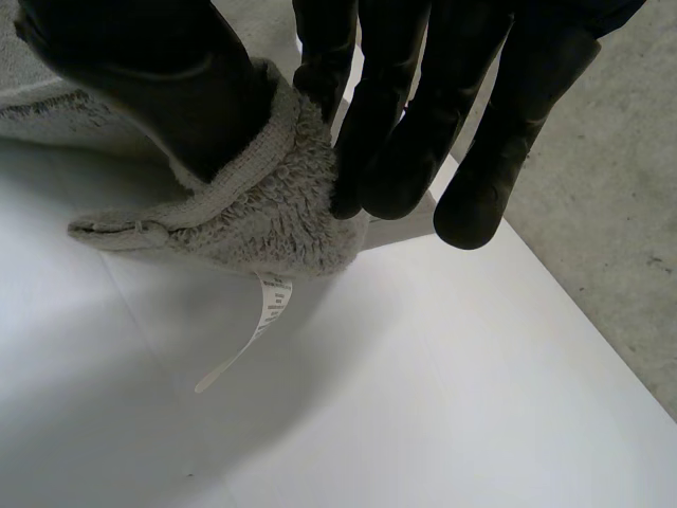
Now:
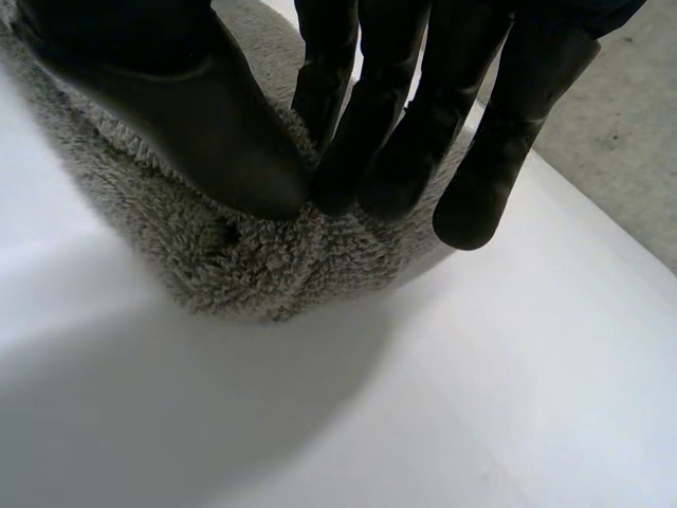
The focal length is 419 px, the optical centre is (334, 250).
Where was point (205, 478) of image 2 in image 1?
out of view
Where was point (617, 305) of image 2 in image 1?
[467, 320]
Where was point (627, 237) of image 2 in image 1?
[527, 253]
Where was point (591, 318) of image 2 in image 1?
[424, 331]
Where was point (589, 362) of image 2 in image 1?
[394, 374]
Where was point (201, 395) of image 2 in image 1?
out of view
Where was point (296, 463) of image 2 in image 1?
out of view
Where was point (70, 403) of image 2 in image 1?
out of view
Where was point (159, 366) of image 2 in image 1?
out of view
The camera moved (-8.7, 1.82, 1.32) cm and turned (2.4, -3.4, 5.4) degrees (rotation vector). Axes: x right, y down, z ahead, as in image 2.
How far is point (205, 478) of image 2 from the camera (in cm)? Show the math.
Same point in image 1: out of view, so can't triangulate
Depth by eye ≈ 10.0 cm
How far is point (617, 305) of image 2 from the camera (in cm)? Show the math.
Same point in image 1: (467, 320)
Lens distortion: small
With the camera's turn undone = (467, 320) rotated by (-2.4, 3.4, -5.4) degrees = (503, 325)
Shift in x = 503 - 617 = -114 px
Pixels from centre = 503 - 334 = 169 px
Depth = (focal length × move right - pixels from centre × move ahead) / shift = (419 × (-8.7) - 169 × 1.32) / (-114) = (-3645.3 - 223.08) / (-114) = -3868.38 / (-114) = 33.9 cm
